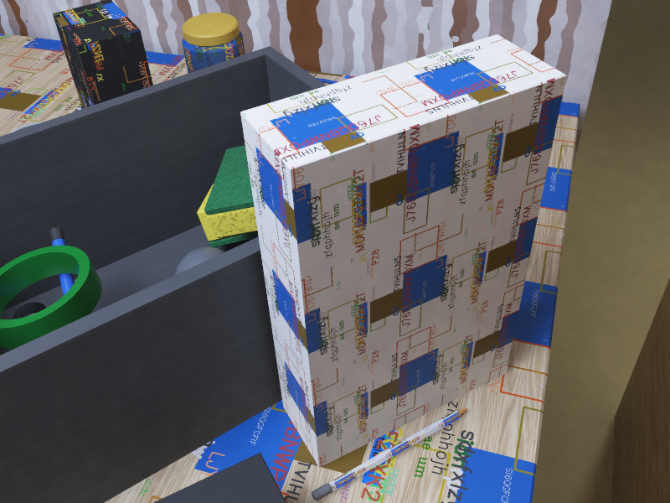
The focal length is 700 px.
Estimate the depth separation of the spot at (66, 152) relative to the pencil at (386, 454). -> roughly 8.5 centimeters
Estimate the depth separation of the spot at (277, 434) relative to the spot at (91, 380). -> roughly 11.4 centimeters
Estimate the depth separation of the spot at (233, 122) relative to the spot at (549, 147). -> roughly 26.8 centimeters
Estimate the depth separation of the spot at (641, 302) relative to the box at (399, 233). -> roughly 111.2 centimeters
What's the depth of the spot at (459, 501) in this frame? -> roughly 51.7 centimeters
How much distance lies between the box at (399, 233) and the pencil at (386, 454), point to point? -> roughly 20.5 centimeters
